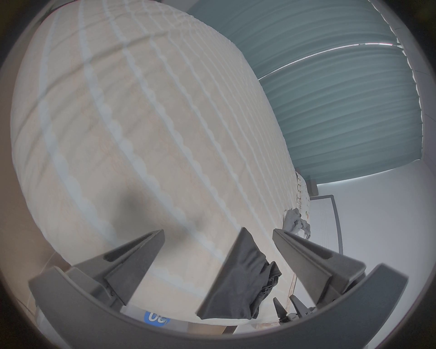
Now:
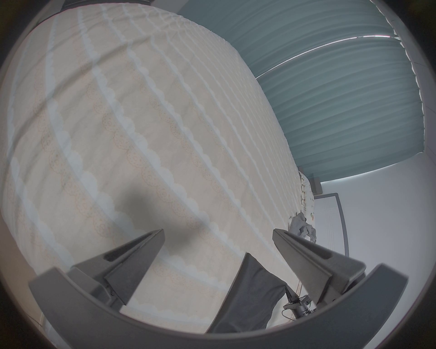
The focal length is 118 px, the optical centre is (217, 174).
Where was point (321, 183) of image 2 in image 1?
[317, 185]
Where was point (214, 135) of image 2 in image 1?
[217, 117]
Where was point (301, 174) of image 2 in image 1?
[298, 175]
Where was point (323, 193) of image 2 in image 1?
[319, 194]
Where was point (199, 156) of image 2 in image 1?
[203, 131]
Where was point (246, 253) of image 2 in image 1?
[242, 228]
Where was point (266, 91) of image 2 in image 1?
[267, 93]
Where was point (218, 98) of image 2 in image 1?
[222, 90]
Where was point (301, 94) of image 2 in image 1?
[302, 97]
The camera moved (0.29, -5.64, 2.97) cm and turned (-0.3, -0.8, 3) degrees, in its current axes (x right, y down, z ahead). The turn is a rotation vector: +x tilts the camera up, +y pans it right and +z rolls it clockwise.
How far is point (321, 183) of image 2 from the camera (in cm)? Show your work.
Match in image 1: (317, 185)
Lens distortion: too large to triangulate
Depth by eye: about 141.8 cm
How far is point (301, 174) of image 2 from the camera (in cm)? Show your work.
Match in image 1: (298, 175)
Lens distortion: too large to triangulate
Depth by eye: about 123.8 cm
